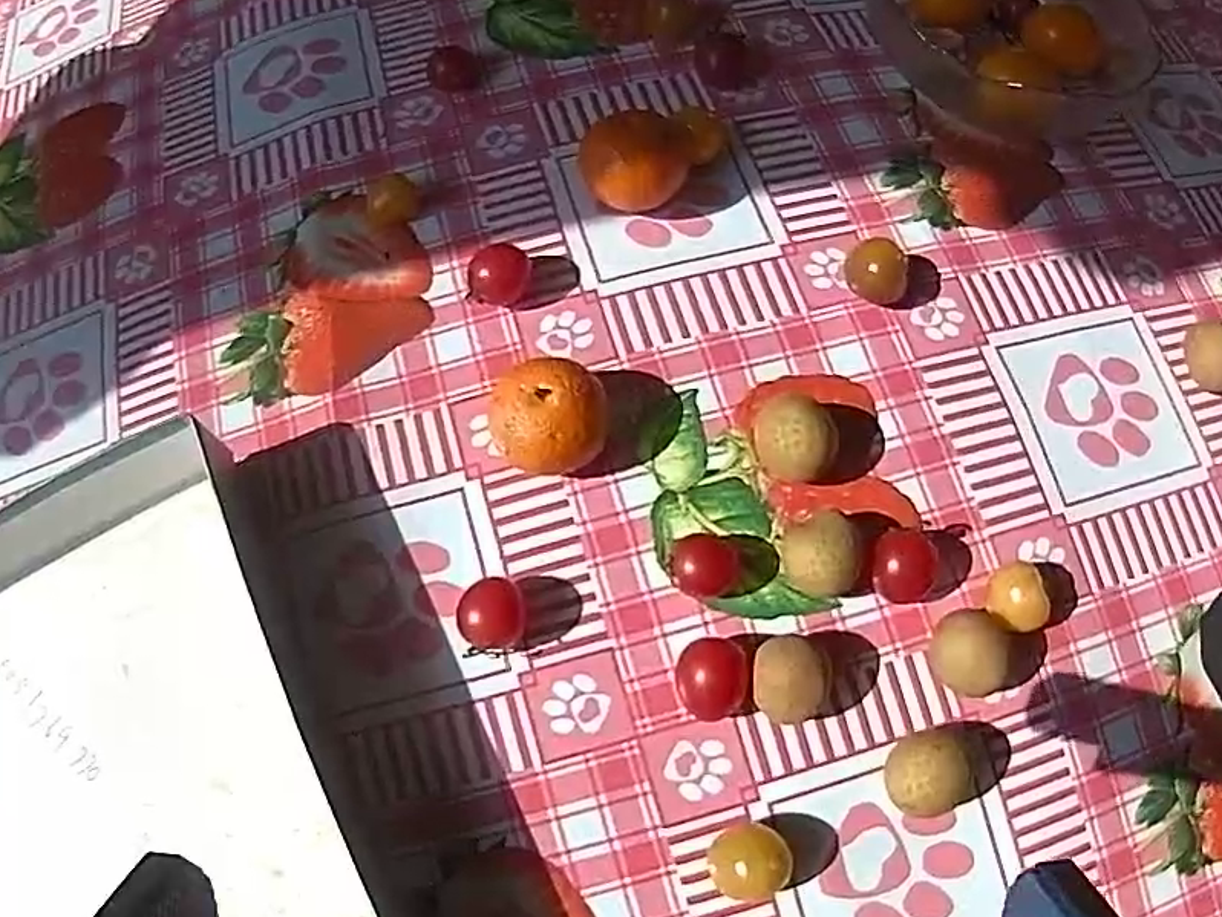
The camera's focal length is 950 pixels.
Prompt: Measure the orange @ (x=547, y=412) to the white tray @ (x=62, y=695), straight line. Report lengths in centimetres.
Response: 18.9

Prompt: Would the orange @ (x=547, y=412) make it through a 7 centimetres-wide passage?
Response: Yes.

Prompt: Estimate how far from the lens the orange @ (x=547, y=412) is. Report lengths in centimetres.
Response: 27.3

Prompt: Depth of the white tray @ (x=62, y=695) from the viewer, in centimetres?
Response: 28.3

